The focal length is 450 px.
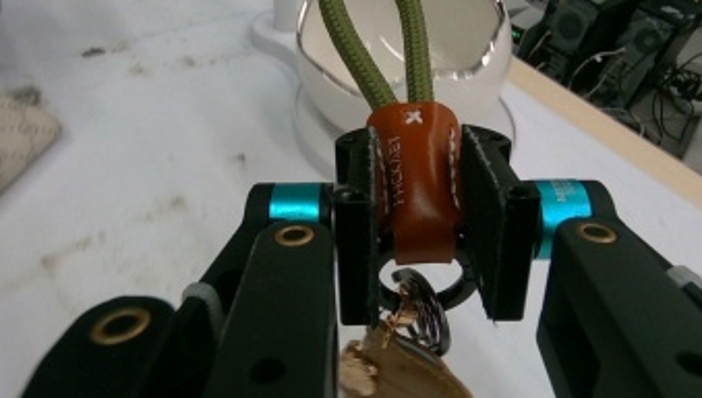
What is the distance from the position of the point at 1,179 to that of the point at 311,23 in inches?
7.69

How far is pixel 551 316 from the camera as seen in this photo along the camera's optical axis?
0.253ft

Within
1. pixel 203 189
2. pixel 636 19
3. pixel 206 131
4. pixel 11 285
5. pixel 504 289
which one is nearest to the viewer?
pixel 504 289

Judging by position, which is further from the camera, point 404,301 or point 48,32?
point 48,32

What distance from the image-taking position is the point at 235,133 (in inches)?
12.37

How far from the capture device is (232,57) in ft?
1.24

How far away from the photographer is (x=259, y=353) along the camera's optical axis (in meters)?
0.05

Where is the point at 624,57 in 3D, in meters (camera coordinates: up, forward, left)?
(0.477, 1.434, -0.918)

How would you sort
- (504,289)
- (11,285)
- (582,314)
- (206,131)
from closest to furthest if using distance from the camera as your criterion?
(582,314) → (504,289) → (11,285) → (206,131)

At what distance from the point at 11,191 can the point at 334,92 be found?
19.0 cm

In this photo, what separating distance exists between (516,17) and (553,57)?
265 mm

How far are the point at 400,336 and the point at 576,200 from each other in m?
0.06

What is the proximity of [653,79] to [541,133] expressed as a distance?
1.55 metres

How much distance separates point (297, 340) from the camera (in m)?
0.06

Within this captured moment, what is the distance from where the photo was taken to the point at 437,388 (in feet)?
0.41

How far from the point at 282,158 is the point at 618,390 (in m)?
0.27

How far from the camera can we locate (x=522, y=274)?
86 mm

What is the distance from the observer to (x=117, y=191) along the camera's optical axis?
10.67 inches

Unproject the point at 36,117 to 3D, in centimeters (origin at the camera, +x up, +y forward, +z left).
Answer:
(4.9, 27.9, 18.7)

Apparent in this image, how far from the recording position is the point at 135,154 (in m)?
0.29

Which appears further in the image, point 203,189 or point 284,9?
point 284,9

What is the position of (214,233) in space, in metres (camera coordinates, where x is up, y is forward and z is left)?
(-0.019, 0.257, 0.076)

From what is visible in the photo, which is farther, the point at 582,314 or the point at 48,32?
the point at 48,32
